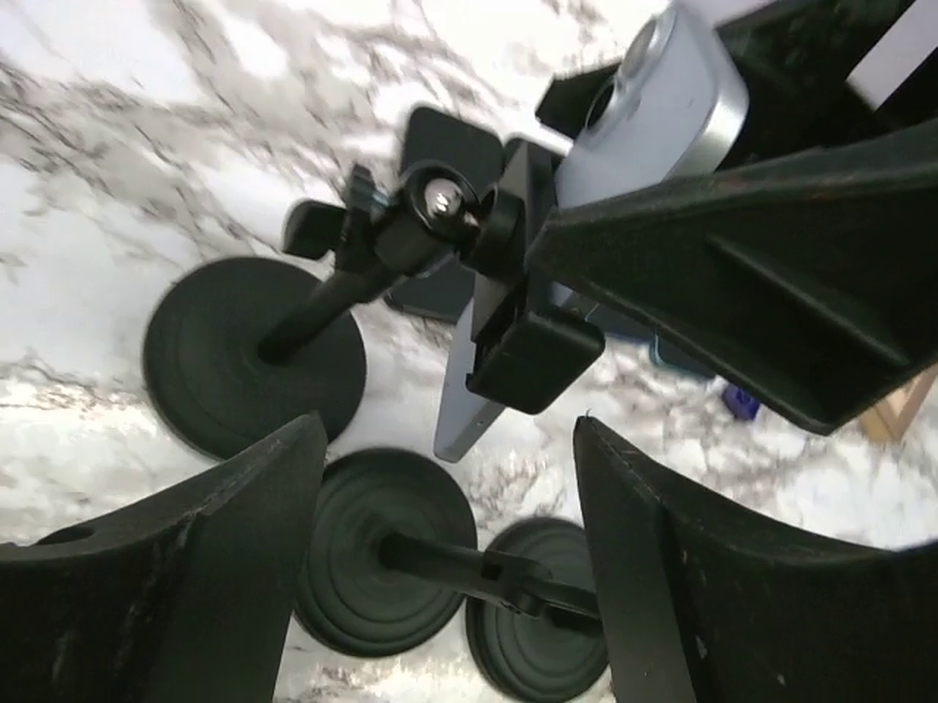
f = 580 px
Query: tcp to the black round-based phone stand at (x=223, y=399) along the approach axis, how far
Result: approx. 87 mm
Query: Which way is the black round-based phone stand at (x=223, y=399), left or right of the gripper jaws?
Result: left
